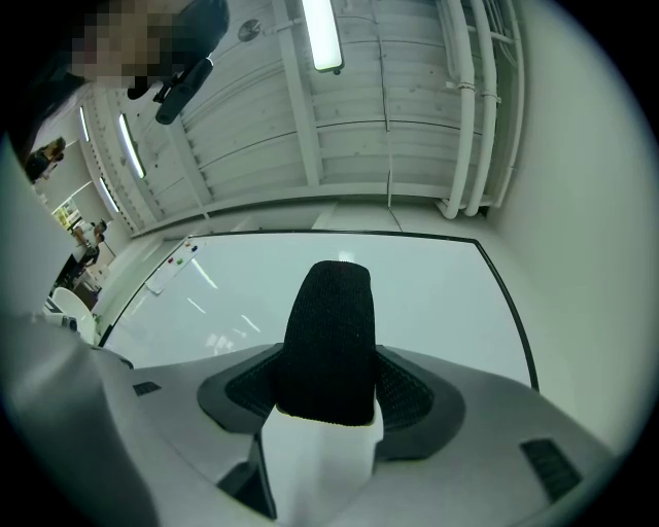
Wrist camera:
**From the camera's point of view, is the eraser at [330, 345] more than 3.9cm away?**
yep

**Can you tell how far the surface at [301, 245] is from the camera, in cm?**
It's roughly 42.8cm from the lens.

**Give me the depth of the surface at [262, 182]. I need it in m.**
The surface at [262, 182] sits about 1.570m away.

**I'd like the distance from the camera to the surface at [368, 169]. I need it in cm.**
128.2cm, roughly.

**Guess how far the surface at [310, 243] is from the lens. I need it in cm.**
42.9cm.

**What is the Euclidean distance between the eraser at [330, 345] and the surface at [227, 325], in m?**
roughly 0.275m

